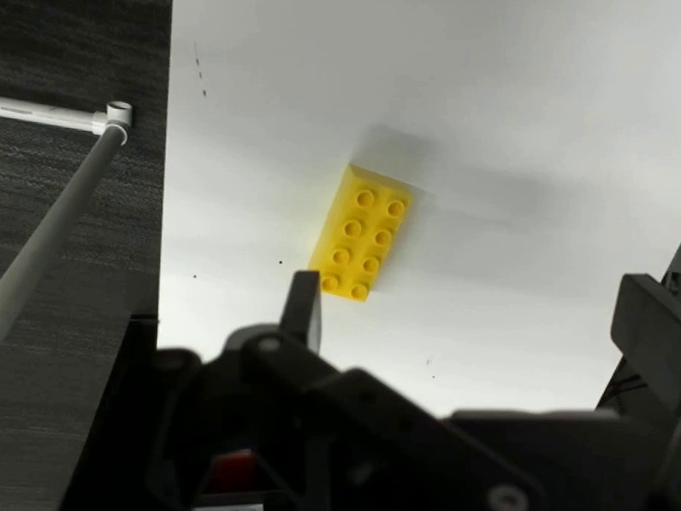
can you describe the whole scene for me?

a yellow toy brick with studs on top sits on a white surface, casting a soft shadow. a black gripper reaches in from the bottom of the view. on the left there's a dark floor with some pale poles joined together.

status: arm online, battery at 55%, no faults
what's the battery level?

it's at 55%

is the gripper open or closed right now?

it's open, with a wide gap between the two black fingers.

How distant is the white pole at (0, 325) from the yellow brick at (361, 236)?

roughly 18.0 inches

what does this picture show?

it shows a black gripper near a yellow studded toy brick lying on a white surface.

